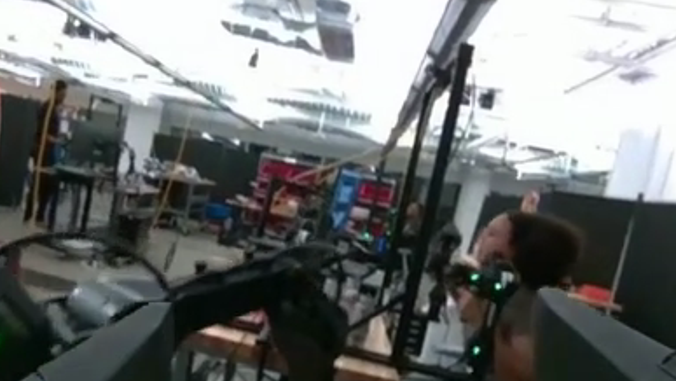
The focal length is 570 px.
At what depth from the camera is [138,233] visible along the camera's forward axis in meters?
5.347

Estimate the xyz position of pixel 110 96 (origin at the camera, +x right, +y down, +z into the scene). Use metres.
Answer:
(-2.235, -0.925, 5.399)

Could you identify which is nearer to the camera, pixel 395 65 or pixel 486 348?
pixel 486 348

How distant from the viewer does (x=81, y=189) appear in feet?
17.246

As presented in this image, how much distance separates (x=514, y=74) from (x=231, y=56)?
8.434ft

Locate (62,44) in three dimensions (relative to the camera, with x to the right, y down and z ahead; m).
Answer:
(-2.704, -1.439, 5.339)

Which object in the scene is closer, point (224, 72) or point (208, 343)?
point (208, 343)

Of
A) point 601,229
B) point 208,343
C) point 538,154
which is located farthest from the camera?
point 538,154

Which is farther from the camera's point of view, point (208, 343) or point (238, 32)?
point (238, 32)

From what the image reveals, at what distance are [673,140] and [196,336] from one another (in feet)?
13.576

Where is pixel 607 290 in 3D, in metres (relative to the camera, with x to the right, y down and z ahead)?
(1.703, 0.650, 3.816)

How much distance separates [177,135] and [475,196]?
2891 millimetres

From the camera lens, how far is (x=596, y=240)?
3973mm

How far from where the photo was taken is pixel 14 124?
17.643 ft

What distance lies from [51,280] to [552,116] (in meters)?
4.484

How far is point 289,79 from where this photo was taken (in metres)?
5.452

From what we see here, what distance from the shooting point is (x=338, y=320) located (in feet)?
1.900

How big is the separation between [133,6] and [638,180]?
466.0 cm

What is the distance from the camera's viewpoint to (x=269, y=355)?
5.609ft

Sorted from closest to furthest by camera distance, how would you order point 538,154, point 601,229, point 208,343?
point 208,343
point 601,229
point 538,154

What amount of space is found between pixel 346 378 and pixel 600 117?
4173 millimetres

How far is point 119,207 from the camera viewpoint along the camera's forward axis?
17.496 ft

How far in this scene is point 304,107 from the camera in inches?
214.86
